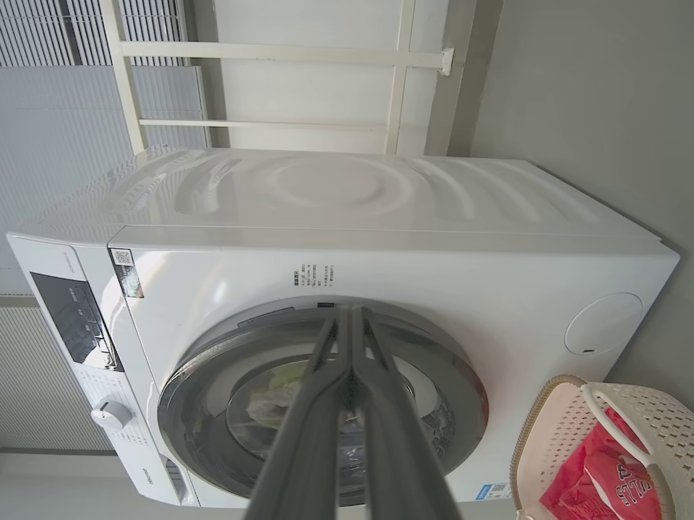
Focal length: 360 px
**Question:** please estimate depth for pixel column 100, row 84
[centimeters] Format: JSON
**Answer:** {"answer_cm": 97.0}

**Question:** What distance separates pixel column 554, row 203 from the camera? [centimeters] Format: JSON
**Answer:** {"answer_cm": 53.7}

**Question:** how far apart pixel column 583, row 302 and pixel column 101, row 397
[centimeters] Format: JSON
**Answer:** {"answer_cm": 67.6}

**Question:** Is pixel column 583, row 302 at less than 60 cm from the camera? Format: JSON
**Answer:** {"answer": true}

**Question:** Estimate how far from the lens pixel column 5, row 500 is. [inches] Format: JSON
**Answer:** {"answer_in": 59.4}

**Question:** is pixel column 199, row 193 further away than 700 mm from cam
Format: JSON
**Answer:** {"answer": false}

